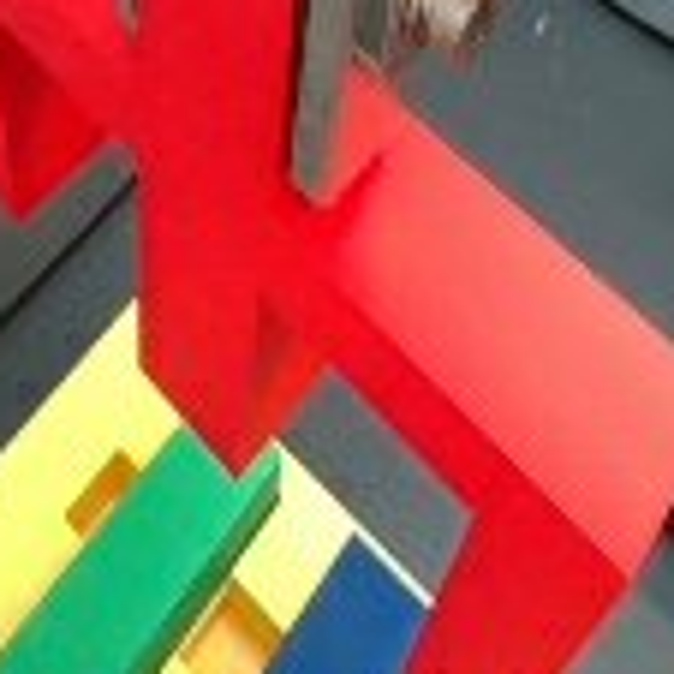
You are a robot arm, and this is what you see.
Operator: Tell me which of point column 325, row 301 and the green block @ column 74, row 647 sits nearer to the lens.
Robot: point column 325, row 301
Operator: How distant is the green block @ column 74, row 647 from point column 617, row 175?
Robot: around 382 millimeters
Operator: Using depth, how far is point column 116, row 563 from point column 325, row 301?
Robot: around 222 millimeters
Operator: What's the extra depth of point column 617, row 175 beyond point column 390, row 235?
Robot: around 420 millimeters
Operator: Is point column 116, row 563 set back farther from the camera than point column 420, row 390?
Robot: yes
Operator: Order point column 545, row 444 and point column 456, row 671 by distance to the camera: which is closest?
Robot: point column 545, row 444
